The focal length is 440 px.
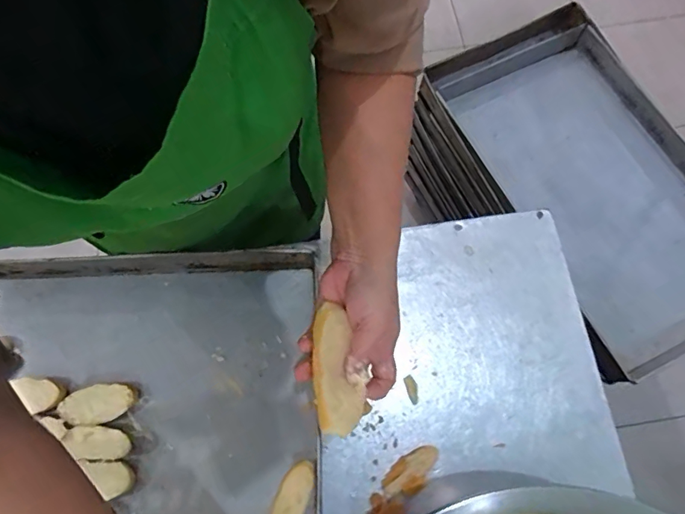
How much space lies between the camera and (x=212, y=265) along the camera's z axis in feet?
1.928

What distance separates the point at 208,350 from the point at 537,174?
2.315 ft

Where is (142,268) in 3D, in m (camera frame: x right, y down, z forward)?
(-0.266, 0.015, 0.583)

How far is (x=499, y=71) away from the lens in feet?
3.120

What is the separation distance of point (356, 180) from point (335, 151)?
1.32 inches

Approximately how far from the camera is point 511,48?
3.184 ft

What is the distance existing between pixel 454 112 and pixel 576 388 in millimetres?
525

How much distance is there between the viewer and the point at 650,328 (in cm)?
77.7

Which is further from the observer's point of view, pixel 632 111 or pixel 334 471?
pixel 632 111

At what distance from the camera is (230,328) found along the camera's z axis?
0.589m

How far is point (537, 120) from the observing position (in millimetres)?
900

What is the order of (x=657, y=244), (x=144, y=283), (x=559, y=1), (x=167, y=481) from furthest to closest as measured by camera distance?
(x=559, y=1)
(x=657, y=244)
(x=144, y=283)
(x=167, y=481)

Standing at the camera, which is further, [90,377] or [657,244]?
[657,244]

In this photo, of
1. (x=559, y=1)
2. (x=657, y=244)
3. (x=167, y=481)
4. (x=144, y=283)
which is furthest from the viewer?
(x=559, y=1)

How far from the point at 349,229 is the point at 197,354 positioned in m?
0.315

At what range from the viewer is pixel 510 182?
86.6 cm

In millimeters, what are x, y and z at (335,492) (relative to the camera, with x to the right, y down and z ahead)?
(-8, 284, 532)

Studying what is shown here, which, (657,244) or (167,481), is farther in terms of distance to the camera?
(657,244)

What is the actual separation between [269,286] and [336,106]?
0.300 meters

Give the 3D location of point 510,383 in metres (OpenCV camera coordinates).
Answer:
(0.217, 0.163, 0.566)

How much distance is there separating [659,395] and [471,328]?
975 millimetres

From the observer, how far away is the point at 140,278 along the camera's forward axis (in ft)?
2.007

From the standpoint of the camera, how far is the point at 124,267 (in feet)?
1.909
